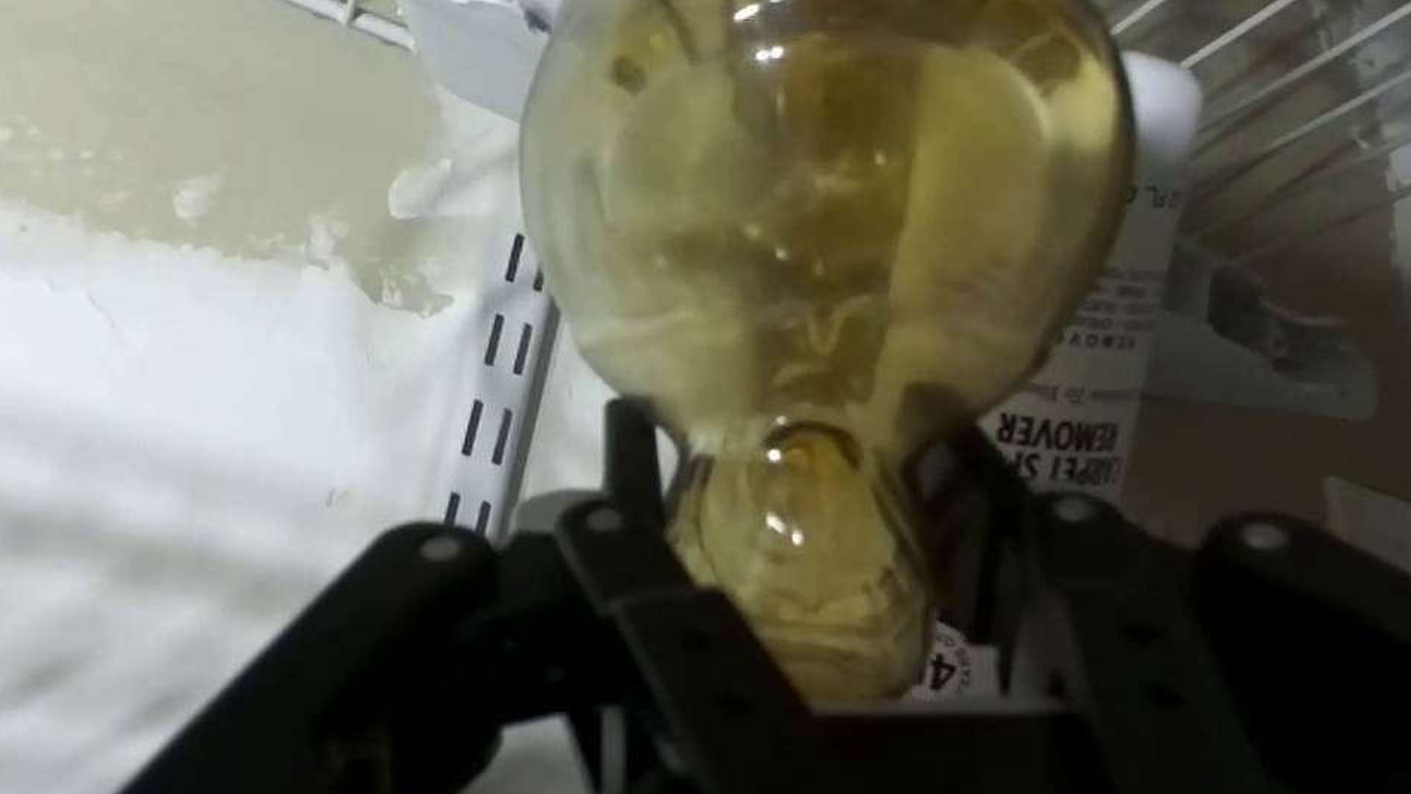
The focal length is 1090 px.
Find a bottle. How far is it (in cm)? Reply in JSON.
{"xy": [826, 124], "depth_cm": 13.3}
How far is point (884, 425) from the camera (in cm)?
14.1
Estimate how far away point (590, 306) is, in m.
0.149
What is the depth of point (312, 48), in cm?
39.4
